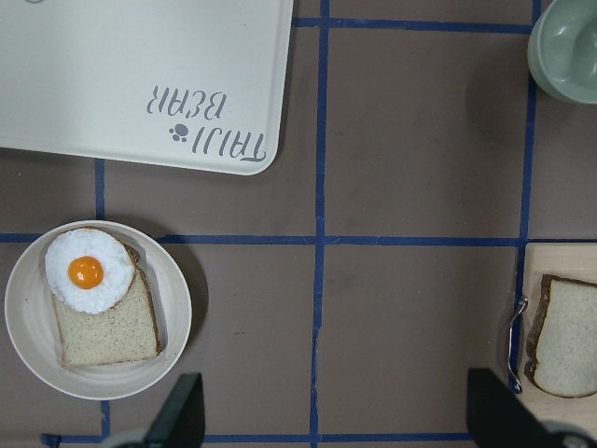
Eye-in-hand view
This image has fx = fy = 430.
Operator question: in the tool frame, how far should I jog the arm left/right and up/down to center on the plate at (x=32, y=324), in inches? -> left by 12.3in, then down by 3.5in
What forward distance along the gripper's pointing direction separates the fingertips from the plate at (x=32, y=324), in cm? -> around 31.2cm
